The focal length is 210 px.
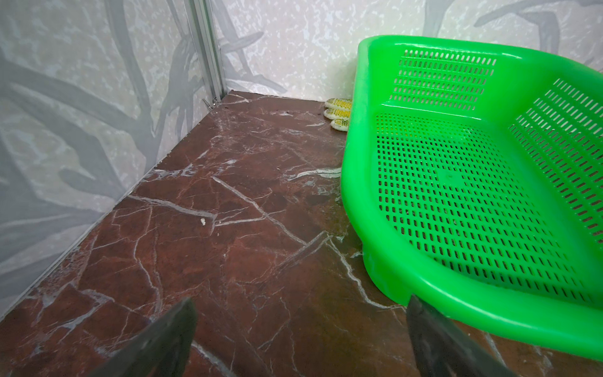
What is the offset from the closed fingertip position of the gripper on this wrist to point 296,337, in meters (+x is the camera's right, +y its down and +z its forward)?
(-0.003, 0.049, 0.054)

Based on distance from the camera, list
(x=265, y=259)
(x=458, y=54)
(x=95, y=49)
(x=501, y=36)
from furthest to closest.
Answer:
(x=501, y=36), (x=458, y=54), (x=95, y=49), (x=265, y=259)

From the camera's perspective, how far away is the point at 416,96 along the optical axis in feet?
1.08

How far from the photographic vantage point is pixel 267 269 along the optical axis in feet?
0.60

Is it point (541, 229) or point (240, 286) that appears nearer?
point (240, 286)

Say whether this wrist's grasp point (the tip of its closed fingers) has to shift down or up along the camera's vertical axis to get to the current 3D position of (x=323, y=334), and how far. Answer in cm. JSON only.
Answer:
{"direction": "down", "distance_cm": 4.8}

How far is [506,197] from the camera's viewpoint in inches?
9.56

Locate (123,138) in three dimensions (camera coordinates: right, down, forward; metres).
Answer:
(-0.241, -0.063, 0.288)

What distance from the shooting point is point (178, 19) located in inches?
13.56

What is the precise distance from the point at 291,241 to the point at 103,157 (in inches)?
10.30

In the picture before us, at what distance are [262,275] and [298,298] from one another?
0.04 metres

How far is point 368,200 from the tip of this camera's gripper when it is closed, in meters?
0.07

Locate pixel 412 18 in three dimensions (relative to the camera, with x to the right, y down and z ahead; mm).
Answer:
(182, -256, 341)

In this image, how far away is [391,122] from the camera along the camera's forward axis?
12.82 inches

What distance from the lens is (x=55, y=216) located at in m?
0.23

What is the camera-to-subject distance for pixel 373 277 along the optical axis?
16.8 cm

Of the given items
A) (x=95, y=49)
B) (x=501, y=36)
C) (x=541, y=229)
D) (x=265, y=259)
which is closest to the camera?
(x=265, y=259)

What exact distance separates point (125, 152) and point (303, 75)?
1.064 feet

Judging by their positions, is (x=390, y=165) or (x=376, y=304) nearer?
(x=376, y=304)

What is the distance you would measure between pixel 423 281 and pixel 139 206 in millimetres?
262

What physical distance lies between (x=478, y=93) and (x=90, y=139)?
1.706 feet

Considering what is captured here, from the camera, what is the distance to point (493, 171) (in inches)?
10.60

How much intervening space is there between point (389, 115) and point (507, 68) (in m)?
0.15

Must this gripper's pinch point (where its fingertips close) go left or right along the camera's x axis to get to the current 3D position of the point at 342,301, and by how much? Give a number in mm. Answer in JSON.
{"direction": "right", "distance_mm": 33}

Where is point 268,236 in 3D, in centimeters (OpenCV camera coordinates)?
(-3.0, 4.4, 20.5)

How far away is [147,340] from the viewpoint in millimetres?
70

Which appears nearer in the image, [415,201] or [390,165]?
[415,201]
